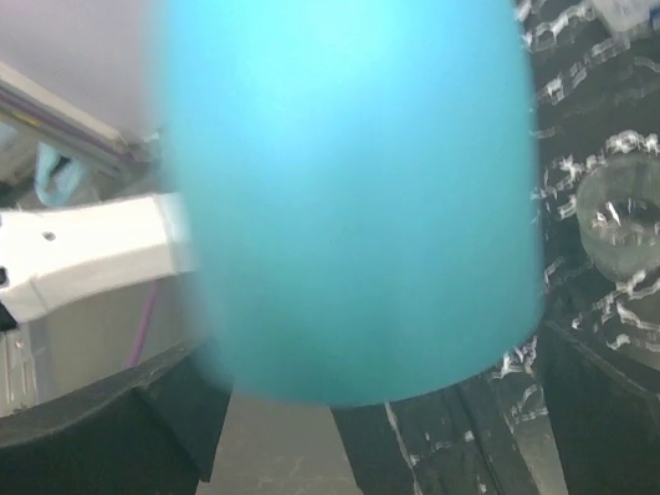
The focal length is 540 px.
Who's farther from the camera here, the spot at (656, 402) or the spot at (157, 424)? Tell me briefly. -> The spot at (157, 424) is the more distant one.
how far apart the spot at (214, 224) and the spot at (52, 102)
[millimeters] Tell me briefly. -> Best guess: 676 mm.
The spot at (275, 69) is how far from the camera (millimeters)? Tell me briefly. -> It's roughly 81 mm from the lens.
